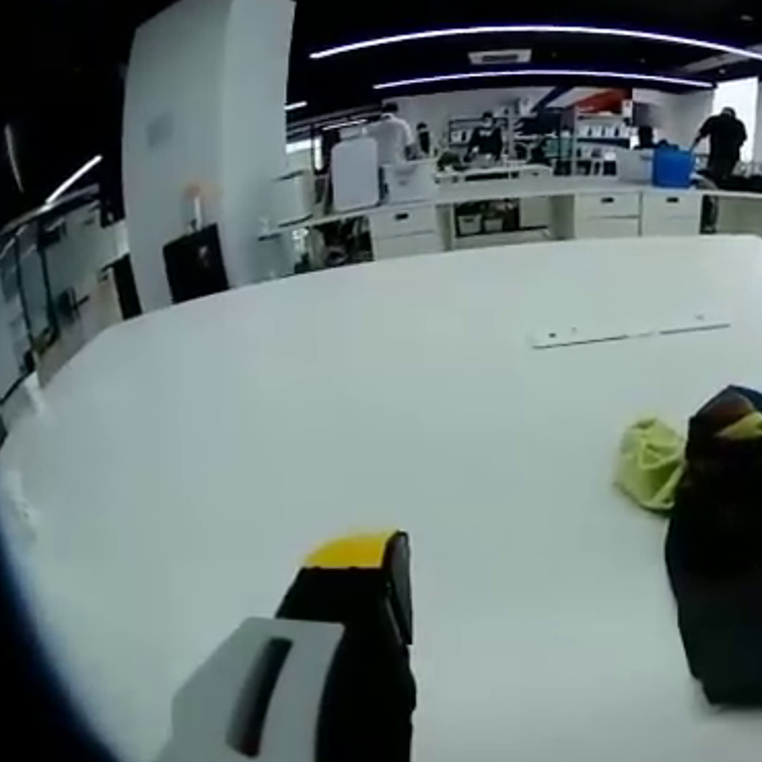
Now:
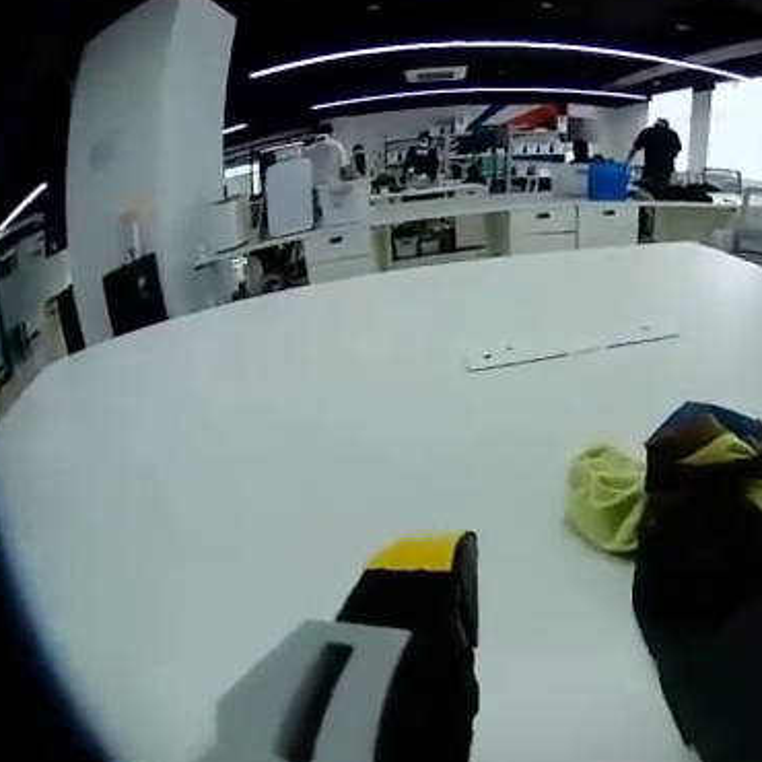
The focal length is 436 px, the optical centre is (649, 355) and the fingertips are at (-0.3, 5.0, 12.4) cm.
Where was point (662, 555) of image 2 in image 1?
[693, 515]
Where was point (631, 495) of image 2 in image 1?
[672, 461]
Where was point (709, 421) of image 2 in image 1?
[743, 402]
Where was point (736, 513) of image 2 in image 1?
[759, 484]
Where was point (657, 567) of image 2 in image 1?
[688, 525]
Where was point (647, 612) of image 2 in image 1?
[676, 563]
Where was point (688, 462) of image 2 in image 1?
[723, 435]
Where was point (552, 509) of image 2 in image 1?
[601, 471]
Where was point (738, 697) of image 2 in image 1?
[743, 641]
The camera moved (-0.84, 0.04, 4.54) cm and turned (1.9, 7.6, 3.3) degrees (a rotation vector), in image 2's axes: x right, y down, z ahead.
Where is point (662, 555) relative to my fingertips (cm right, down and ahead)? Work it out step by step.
Match in image 1: (693, 515)
Lens distortion: too large to triangulate
Depth by eye ≈ 23.1 cm
Right of the camera ≈ 0.7 cm
Down from the camera ≈ 11.4 cm
From the fingertips = (right, down, depth) − fingertips = (0.7, 11.4, 23.1) − (-0.3, 5.0, 12.4) = (1.0, 6.4, 10.7) cm
Would the fingertips close on that exact spot? no
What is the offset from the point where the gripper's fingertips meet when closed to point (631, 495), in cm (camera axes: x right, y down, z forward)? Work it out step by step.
Match in image 1: (672, 461)
Lens distortion: too large to triangulate
Depth by eye ≈ 28.0 cm
Right of the camera ≈ -1.2 cm
Down from the camera ≈ 9.3 cm
From the fingertips = (right, down, depth) − fingertips = (-1.2, 9.3, 28.0) − (-0.3, 5.0, 12.4) = (-0.9, 4.3, 15.6) cm
Would the fingertips close on that exact spot? no
